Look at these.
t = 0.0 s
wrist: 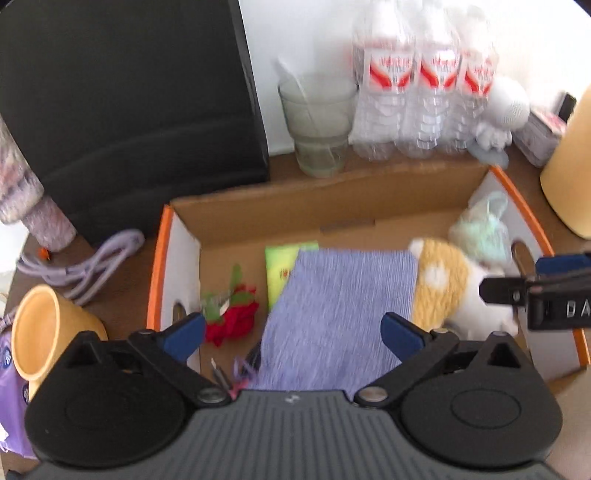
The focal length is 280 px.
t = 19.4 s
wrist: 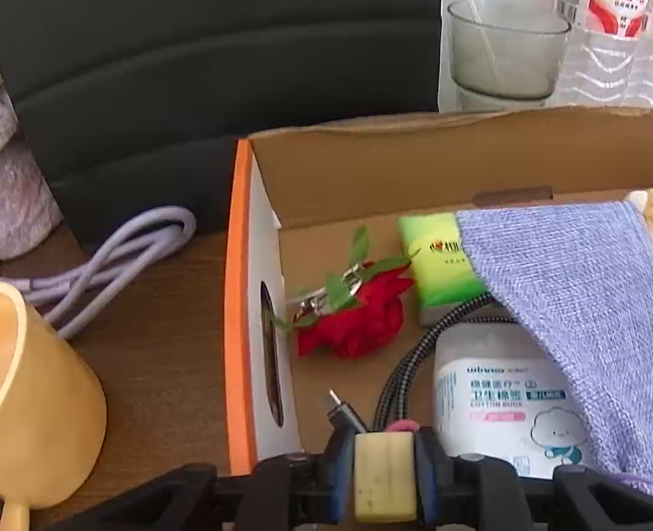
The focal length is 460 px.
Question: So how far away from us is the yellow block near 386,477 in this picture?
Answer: Roughly 11 cm

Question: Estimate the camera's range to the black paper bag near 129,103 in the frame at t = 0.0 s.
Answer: Roughly 17 cm

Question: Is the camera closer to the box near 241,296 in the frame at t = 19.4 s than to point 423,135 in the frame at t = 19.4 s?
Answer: Yes

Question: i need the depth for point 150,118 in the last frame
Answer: Roughly 25 cm

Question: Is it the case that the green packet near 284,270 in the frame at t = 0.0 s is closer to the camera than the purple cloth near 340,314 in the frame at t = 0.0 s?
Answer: No

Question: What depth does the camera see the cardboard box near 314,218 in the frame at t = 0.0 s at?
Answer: Roughly 26 cm

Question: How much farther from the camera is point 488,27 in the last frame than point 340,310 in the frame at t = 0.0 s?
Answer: 7 cm

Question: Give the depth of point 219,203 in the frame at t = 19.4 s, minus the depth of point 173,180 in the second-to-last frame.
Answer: 4 cm

